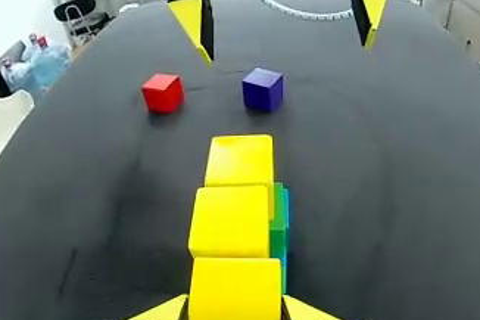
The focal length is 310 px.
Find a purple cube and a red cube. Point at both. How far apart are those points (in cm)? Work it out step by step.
Purple cube: pixel (264, 86), depth ~ 28.2 cm
Red cube: pixel (162, 90), depth ~ 29.9 cm
Difference across the image ~ 10.1 cm
Depth difference = 29.9 - 28.2 = 1.7 cm
Distance = sqrt(difference across the image**2 + depth difference**2) = sqrt(10.1**2 + 1.7**2) = 10.2 cm
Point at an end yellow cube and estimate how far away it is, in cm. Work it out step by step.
Location: (240, 160)
Edges: (205, 176), (273, 176)
Apparent size = 273 - 205 = 68 px
True size ~ 3.0 cm
Depth = focal length * true size / apparent size = 310 * 3.0 / 68 = 13.7 cm
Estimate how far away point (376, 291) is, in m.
0.18
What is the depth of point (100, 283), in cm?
20.2
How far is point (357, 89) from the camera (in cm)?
32.0
